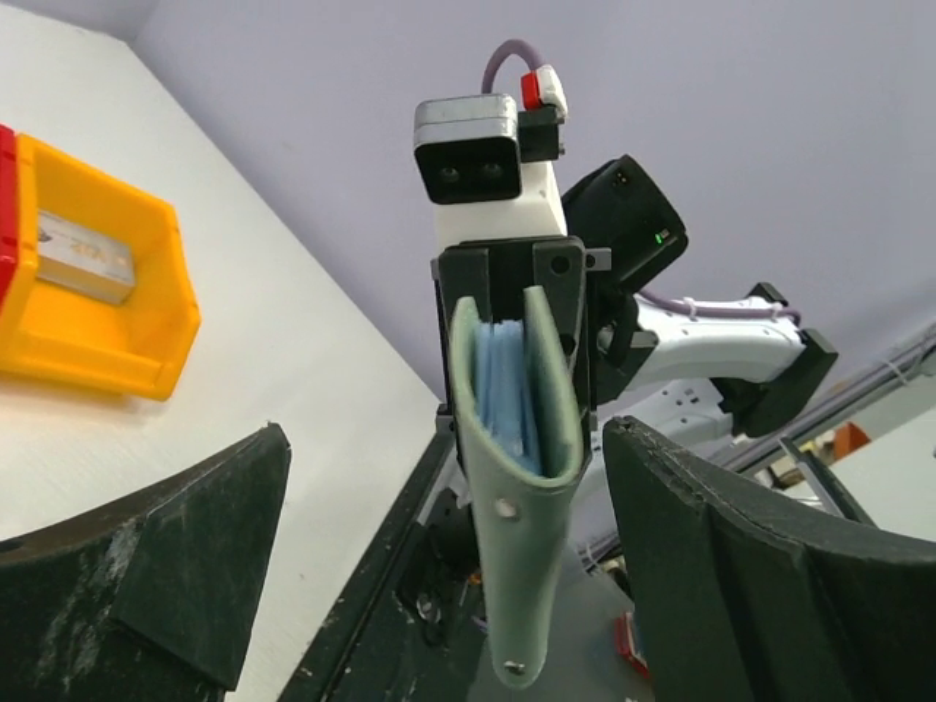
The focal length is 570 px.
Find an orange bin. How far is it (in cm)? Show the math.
Position in the image: (127, 359)
Edge pixels: (18, 260), (187, 276)
Span in pixels = sqrt((187 - 18)^2 + (276 - 260)^2) = 170 px
True span ≈ 12.4 cm
Distance = focal length * true span / span in pixels = 570 * 12.4 / 170 = 41.6 cm
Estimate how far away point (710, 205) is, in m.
0.752
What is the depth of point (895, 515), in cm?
262.4
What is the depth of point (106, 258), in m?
0.473
